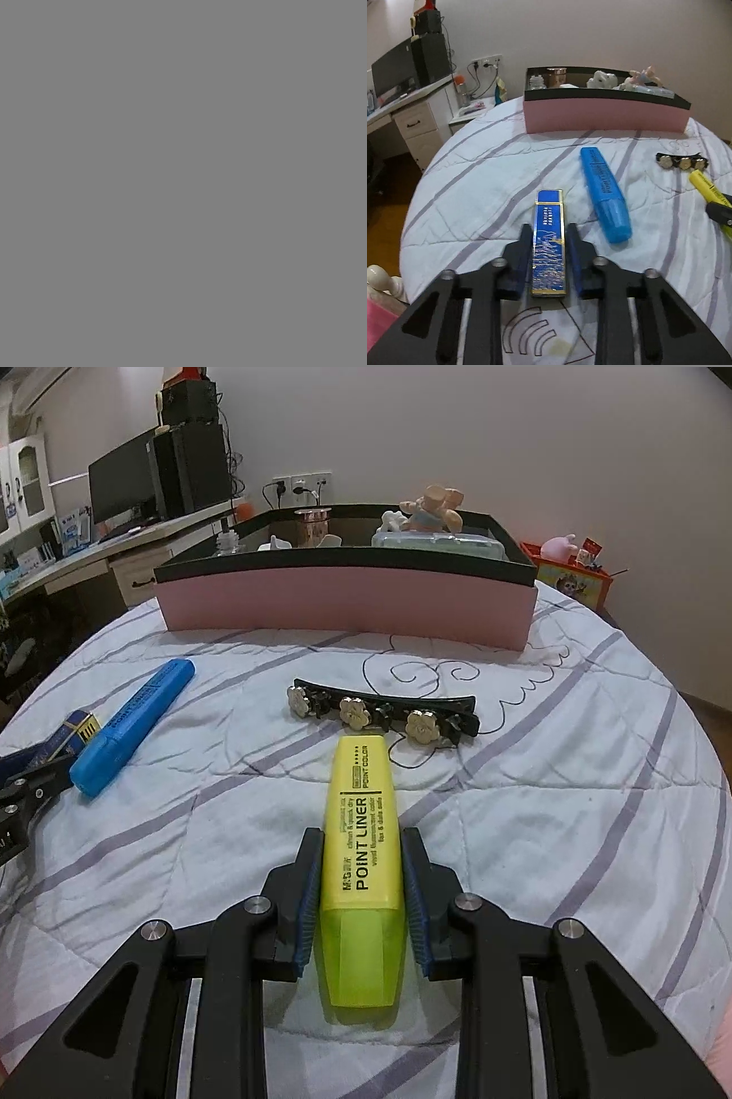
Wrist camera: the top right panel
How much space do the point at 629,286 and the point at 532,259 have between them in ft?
0.195

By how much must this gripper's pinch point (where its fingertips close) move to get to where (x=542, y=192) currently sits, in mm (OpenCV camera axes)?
(-4, -29, 0)

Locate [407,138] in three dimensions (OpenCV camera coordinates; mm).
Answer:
(-895, -283, 788)

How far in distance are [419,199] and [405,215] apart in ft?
4.164

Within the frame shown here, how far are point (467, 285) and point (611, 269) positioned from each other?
2.65 inches

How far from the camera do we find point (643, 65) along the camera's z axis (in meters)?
1.065

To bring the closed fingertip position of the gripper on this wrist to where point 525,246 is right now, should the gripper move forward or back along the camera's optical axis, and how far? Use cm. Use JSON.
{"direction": "back", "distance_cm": 3.8}

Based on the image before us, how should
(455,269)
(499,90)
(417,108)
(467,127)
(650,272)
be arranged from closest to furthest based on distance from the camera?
1. (650,272)
2. (455,269)
3. (467,127)
4. (417,108)
5. (499,90)

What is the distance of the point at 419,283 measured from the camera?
0.082 metres

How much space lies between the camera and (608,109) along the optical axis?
0.670 feet

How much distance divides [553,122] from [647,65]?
152.5 centimetres

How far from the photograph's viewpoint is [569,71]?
0.349m

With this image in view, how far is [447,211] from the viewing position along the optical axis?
0.423ft

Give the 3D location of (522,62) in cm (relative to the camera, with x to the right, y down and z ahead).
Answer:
(-19.2, -88.3, 104.3)

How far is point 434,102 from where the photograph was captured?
75.7 cm

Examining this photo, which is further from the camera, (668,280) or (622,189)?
(622,189)

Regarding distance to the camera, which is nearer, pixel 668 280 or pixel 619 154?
pixel 668 280

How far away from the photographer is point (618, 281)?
63 mm

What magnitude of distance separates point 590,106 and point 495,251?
0.192 metres

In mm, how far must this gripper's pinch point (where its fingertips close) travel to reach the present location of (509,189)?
47

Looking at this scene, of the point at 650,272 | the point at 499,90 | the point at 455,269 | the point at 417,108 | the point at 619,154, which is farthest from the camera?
the point at 499,90

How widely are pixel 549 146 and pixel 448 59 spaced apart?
1349mm

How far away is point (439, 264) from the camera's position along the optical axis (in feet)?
0.312

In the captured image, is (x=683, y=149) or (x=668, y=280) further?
(x=683, y=149)

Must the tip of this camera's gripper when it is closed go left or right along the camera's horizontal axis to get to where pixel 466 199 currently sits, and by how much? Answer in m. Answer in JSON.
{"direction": "left", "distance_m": 0.070}

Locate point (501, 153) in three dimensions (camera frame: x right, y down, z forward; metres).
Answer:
(-0.053, -0.032, 0.184)

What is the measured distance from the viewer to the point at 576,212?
12.9 centimetres
